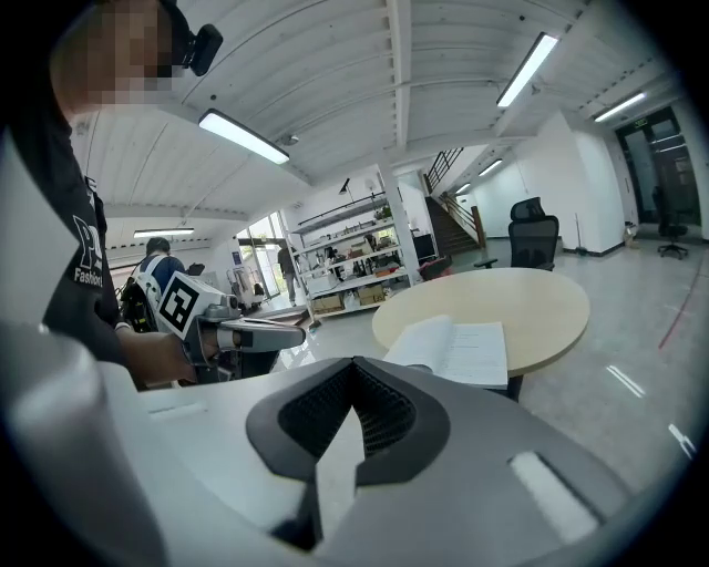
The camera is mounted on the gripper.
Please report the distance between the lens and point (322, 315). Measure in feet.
10.1 feet

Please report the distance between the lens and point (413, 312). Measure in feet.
2.5 feet

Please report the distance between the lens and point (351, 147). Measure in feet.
8.1 feet

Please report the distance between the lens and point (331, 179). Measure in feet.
9.9 feet

